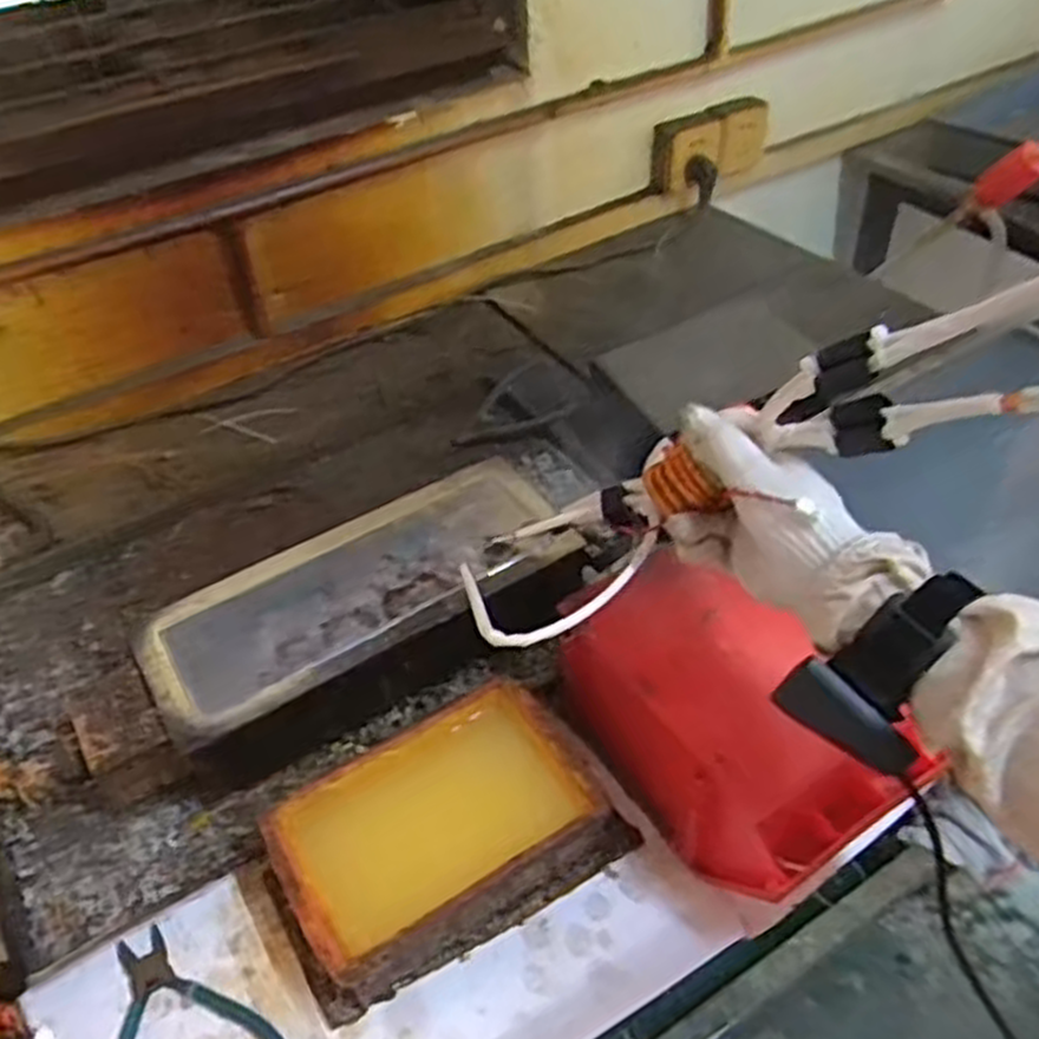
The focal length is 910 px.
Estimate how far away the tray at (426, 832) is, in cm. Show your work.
Edges: (287, 930), (582, 753)
Physical span ~ 23.5 cm
Span in pixels = sqrt((582 - 287)**2 + (930 - 753)**2) = 344 px
Distance from the camera = focal length * physical span / span in pixels = 910 * 23.5 / 344 = 62.2 cm
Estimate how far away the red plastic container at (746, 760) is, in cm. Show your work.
Edges: (622, 592), (831, 857)
Physical span ~ 23.3 cm
Span in pixels = sqrt((831 - 622)**2 + (857 - 592)**2) = 337 px
Distance from the camera = focal length * physical span / span in pixels = 910 * 23.3 / 337 = 62.9 cm
